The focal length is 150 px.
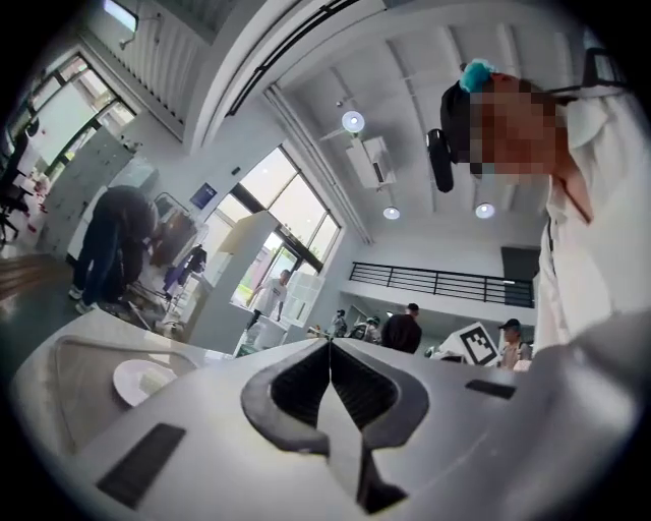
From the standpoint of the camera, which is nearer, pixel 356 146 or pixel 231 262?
pixel 231 262

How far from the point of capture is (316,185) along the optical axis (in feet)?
14.641

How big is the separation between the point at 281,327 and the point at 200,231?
7.333 ft

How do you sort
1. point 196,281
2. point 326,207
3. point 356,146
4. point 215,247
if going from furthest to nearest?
point 326,207 → point 356,146 → point 215,247 → point 196,281

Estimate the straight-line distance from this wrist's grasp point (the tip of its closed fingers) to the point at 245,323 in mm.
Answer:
1989

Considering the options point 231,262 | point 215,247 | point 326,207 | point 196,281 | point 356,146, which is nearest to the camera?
point 231,262

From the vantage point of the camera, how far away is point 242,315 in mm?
1644

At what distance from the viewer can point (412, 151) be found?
139.97 inches

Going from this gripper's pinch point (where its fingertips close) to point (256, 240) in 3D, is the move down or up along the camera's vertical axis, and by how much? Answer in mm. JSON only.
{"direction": "up", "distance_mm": 302}

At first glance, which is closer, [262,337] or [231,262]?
[231,262]

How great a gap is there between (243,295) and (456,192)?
694.1cm

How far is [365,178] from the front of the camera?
4.239 meters

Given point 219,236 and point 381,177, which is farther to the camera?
point 381,177

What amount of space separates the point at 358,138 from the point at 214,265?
13.558 ft

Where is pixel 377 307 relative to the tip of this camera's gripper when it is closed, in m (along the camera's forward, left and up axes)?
(6.165, -2.167, -1.957)

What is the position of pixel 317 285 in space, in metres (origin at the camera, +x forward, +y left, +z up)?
(3.308, 0.206, -0.529)

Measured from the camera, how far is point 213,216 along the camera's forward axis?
103.37 inches

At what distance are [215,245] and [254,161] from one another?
201.4 centimetres

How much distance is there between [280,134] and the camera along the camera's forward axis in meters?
3.171

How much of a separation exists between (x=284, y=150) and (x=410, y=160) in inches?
145.50

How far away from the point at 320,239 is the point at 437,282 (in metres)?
3.980

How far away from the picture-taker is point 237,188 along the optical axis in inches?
113.11

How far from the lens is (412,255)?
196.73 inches

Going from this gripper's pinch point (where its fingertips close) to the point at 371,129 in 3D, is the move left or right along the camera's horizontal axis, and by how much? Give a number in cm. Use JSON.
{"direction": "right", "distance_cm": 125.7}

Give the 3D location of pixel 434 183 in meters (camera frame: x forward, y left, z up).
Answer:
(4.116, -3.526, 2.552)

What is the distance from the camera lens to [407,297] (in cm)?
418.3

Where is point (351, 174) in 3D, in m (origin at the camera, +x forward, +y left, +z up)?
(4.974, -0.853, 3.077)
